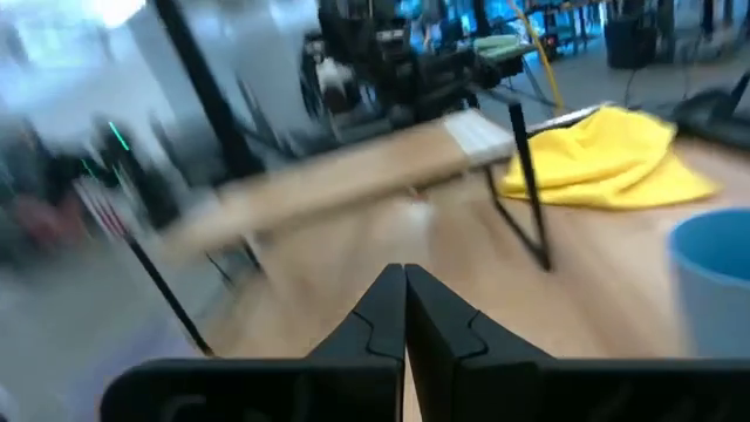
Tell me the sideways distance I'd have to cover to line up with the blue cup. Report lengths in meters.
Right: 0.202 metres.
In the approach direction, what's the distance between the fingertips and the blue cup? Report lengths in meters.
~0.122 metres.
